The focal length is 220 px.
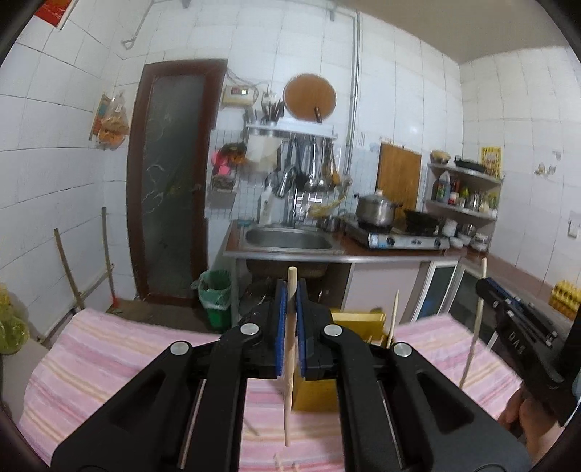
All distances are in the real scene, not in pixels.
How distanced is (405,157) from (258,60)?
1.35 meters

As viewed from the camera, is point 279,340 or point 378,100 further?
point 378,100

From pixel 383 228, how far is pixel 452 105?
1682 millimetres

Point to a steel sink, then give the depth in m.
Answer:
(290, 237), 1.249 m

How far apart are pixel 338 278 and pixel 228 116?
4.023ft

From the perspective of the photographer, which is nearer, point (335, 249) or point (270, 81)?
point (335, 249)

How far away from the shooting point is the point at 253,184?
1.45 m

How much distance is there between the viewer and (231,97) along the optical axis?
124.6cm

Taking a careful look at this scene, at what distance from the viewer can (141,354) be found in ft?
1.04

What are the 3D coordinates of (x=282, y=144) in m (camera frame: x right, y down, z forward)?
(-0.049, -0.554, 1.363)

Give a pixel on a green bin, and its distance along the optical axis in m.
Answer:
(216, 294), 1.187 m

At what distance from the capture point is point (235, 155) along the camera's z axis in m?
1.30

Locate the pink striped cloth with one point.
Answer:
[109, 363]

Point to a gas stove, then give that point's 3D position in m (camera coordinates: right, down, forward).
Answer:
(399, 237), at (0.631, 0.039, 1.185)

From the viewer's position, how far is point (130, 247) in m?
1.42

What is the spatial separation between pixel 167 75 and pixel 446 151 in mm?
2464

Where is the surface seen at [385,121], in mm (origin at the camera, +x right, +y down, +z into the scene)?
(747, -866, 1500)

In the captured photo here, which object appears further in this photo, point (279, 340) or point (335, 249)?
point (335, 249)

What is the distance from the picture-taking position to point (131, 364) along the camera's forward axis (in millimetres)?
285

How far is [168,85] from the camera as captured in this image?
46.00 inches

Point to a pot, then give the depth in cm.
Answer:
(374,208), 122.9 cm

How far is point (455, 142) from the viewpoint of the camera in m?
1.67

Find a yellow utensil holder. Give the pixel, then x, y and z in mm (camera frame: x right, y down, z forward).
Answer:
[316,392], at (37, 232, 260)
